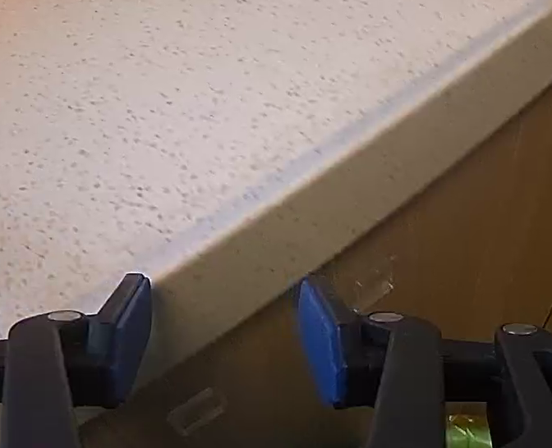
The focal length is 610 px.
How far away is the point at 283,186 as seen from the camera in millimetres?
213

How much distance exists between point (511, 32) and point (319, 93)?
0.312 ft

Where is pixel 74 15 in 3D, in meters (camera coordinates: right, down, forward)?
(-0.116, -0.120, 0.328)

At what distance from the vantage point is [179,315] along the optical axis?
0.664 ft

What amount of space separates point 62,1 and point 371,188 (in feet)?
0.751

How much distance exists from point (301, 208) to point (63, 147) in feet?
0.370

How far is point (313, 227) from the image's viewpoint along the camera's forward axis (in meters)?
0.226

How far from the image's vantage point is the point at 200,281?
202 millimetres

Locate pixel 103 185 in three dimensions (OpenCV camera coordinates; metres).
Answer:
(-0.070, -0.015, 0.243)

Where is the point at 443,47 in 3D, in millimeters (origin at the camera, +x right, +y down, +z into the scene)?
(81, -82, 278)

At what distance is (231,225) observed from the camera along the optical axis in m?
0.203

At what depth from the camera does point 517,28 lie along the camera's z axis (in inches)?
10.32

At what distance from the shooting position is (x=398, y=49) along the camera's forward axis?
0.280 m

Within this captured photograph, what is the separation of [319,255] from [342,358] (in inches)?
5.32

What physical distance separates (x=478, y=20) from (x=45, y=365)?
0.274 metres

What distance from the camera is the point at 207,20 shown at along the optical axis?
12.22 inches

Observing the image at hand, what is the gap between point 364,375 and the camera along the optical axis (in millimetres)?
100

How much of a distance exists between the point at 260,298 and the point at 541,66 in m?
0.185
